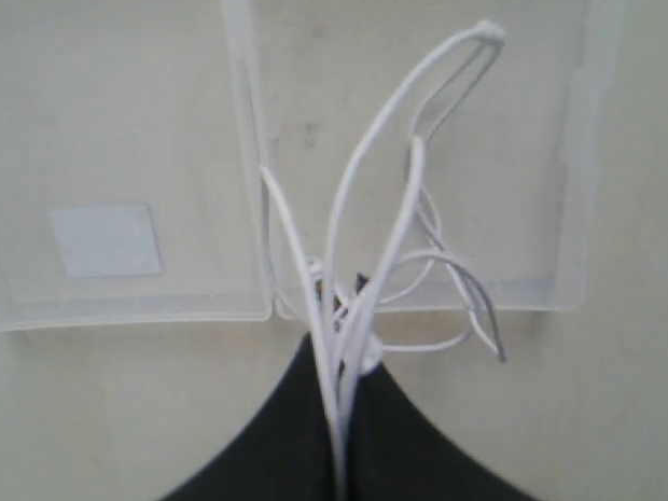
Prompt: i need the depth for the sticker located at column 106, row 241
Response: It's about 0.17 meters away.

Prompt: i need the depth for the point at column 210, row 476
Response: It's about 0.07 meters away.

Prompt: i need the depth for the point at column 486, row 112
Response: It's about 0.15 meters away.

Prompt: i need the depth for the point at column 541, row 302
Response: It's about 0.18 meters away.

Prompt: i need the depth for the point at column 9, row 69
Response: It's about 0.15 meters away.

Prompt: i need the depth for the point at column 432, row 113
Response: It's about 0.15 meters away.

